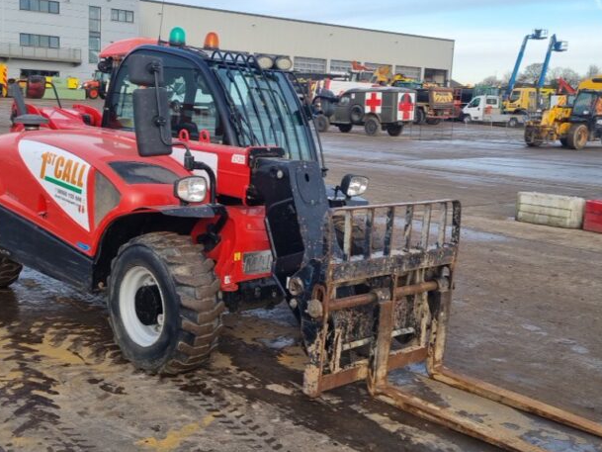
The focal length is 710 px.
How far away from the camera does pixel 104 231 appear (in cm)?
472

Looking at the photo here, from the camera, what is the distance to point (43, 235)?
5297mm

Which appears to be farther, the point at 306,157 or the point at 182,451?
the point at 306,157

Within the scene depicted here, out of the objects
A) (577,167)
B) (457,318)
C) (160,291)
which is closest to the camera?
(160,291)

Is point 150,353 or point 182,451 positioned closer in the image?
point 182,451

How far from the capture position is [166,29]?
70.7 metres

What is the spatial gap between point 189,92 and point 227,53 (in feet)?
1.36

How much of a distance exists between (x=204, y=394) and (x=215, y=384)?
17 centimetres

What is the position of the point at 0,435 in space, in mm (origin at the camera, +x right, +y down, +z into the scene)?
(-1558, 1087, 3657)

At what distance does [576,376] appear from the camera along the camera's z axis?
17.0 ft

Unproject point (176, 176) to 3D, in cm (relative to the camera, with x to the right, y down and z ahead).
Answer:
(-83, -33, 475)

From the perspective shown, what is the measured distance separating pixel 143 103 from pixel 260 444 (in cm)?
211

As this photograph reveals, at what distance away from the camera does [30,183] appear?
17.9ft

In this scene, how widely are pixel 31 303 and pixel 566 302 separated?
5.04m

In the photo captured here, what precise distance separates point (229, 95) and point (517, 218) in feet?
26.3

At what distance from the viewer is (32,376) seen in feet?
14.5

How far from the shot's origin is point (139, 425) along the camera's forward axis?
3.86 metres

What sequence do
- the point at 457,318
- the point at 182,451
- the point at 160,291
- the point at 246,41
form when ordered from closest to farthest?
the point at 182,451, the point at 160,291, the point at 457,318, the point at 246,41

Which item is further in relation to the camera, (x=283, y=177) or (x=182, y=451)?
(x=283, y=177)

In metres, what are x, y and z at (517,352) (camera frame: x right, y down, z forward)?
(1.68, 0.98, 5.60)

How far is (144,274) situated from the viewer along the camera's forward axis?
4.58m

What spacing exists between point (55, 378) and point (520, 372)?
320 cm

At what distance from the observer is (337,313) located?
13.4 ft
